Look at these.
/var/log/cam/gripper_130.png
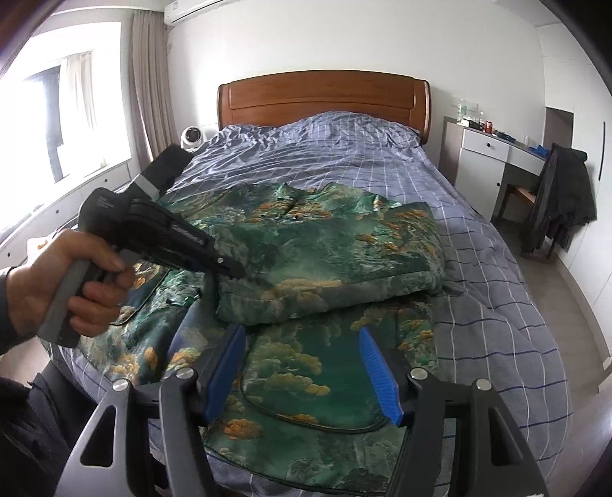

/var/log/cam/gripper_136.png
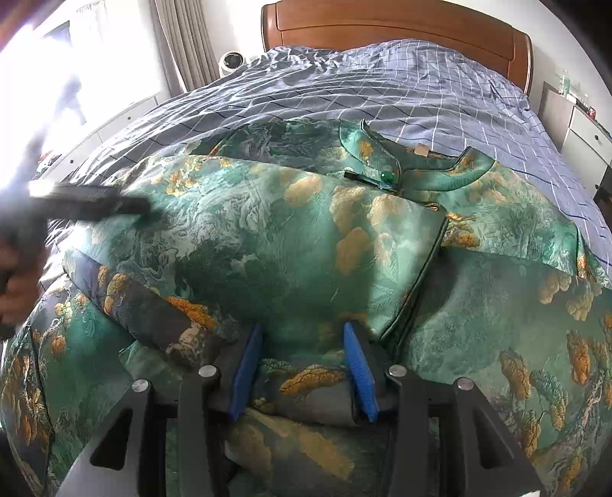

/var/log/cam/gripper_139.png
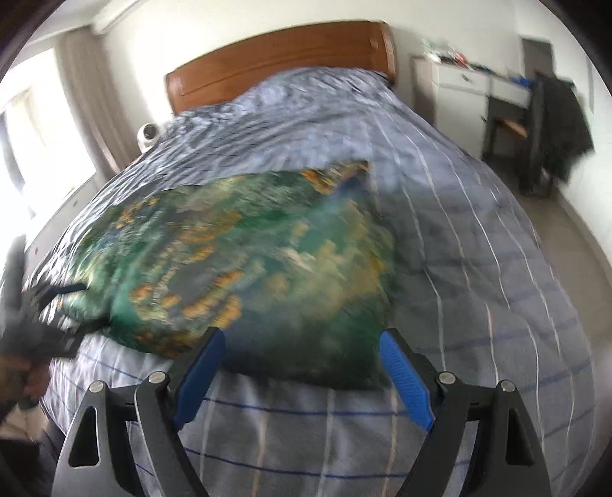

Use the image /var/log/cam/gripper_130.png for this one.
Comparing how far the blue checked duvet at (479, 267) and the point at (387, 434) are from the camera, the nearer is the point at (387, 434).
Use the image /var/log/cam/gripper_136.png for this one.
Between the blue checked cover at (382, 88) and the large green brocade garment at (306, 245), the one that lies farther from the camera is the blue checked cover.
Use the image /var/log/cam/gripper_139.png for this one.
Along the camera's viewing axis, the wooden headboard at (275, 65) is 123.6 cm out.
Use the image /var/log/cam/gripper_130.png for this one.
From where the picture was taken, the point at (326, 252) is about 29.6 cm away.
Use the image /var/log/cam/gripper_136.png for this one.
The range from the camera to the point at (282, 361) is 10.3 cm.
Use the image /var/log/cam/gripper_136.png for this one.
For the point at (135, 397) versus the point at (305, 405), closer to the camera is the point at (135, 397).
